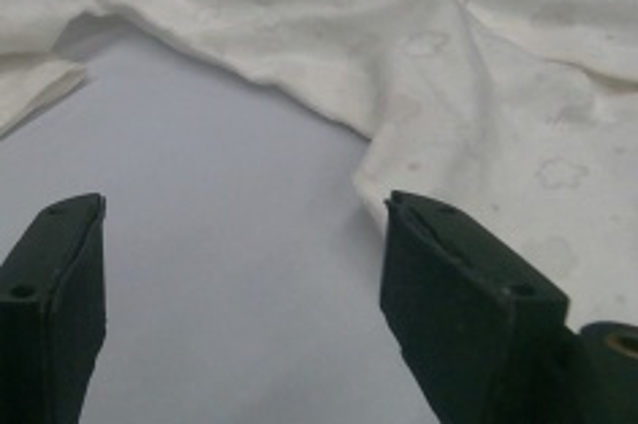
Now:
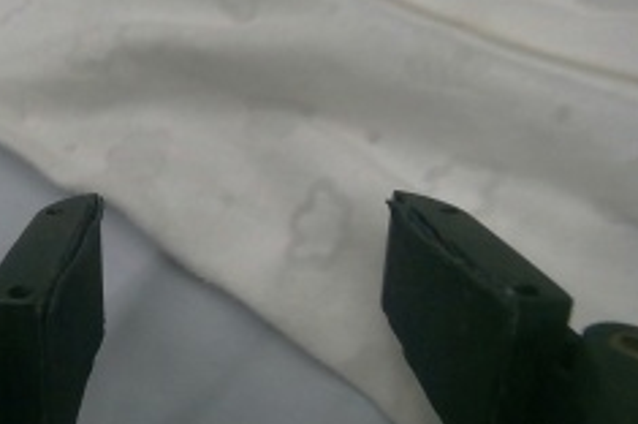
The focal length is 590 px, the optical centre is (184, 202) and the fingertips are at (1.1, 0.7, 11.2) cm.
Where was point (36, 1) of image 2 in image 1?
[226, 10]
